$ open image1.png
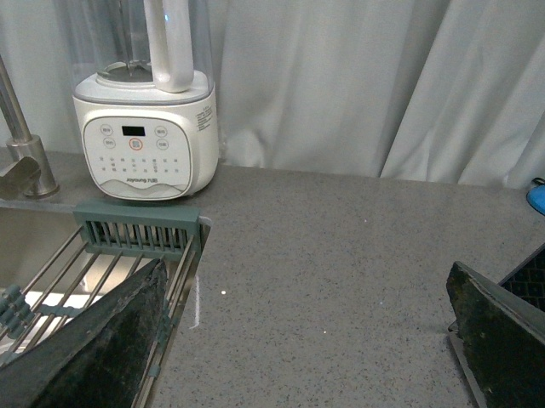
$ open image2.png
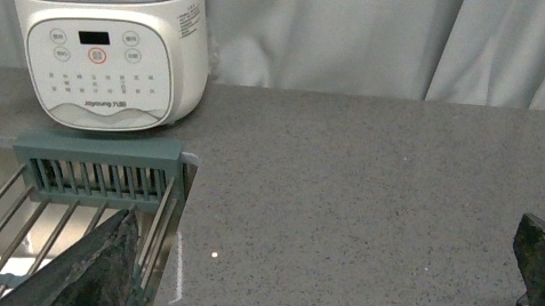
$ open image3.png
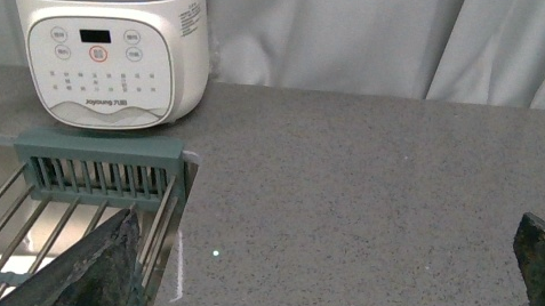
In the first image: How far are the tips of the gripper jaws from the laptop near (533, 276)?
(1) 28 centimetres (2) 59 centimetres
(1) 28 centimetres
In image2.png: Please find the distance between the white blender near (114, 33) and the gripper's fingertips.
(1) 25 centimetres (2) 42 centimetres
(2) 42 centimetres
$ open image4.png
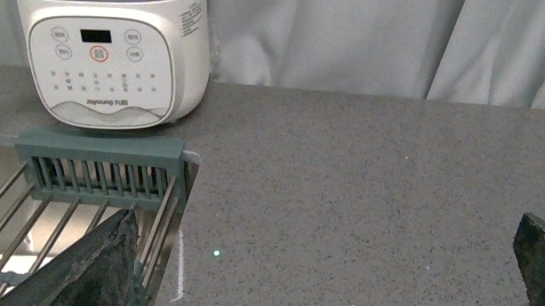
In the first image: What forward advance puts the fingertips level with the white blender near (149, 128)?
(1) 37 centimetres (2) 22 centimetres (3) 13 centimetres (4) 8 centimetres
(1) 37 centimetres
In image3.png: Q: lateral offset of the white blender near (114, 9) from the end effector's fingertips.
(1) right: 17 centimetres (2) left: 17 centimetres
(2) left: 17 centimetres
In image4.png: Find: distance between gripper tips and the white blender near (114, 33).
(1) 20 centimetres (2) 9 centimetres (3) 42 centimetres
(3) 42 centimetres
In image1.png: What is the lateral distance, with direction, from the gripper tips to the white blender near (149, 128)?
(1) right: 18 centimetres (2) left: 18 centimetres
(2) left: 18 centimetres
